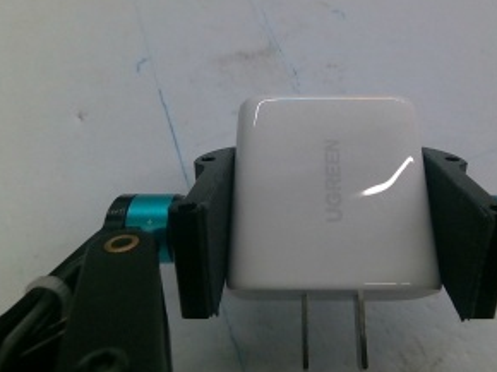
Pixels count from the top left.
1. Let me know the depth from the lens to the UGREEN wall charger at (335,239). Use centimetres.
about 8.7 cm
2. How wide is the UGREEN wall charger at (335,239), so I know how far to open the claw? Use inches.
about 1.9 in
